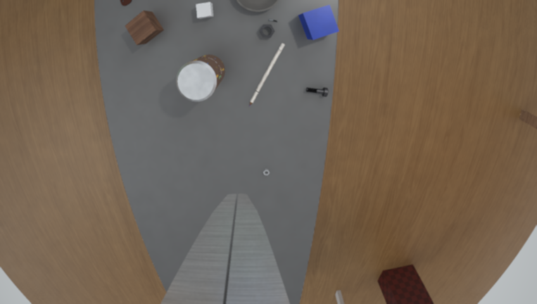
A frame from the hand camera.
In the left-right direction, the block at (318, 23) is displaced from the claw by 4.5 inches right.
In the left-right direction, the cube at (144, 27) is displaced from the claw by 7.9 inches left.
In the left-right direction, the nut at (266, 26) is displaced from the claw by 1.0 inches right.
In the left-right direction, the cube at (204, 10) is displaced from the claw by 3.5 inches left.
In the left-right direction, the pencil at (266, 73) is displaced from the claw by 1.0 inches right.
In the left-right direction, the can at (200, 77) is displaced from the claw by 3.2 inches left.
